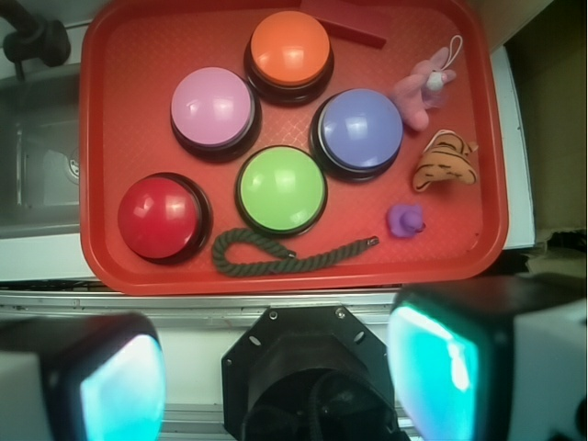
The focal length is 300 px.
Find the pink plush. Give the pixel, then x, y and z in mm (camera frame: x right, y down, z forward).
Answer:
(418, 91), at (127, -121, 268)

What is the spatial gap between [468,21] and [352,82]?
14.2cm

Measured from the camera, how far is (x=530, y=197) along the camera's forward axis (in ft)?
0.995

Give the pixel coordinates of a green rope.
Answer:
[285, 258]

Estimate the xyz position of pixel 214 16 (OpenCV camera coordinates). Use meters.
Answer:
(-0.066, -0.213, 0.299)

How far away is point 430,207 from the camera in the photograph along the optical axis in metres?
0.296

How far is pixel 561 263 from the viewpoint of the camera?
0.928 ft

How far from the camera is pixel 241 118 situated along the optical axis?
0.875 feet

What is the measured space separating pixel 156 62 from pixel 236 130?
0.396ft

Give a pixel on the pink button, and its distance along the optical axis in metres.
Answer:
[211,107], 0.264 metres

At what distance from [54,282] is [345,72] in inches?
14.11

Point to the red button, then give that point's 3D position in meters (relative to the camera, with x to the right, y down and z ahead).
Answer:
[157, 215], at (-0.105, -0.008, 0.259)

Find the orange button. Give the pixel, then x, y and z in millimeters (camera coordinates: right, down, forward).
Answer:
(288, 47), at (9, -158, 265)

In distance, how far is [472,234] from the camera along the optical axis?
0.972 ft

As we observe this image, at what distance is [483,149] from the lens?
11.51 inches

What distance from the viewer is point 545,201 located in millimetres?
295

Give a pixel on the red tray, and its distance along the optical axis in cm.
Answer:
[101,165], 29.0 cm

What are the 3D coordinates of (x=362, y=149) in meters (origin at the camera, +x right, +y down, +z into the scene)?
(0.073, -0.066, 0.263)

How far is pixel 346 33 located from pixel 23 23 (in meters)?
0.319

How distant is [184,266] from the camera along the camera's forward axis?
290 mm
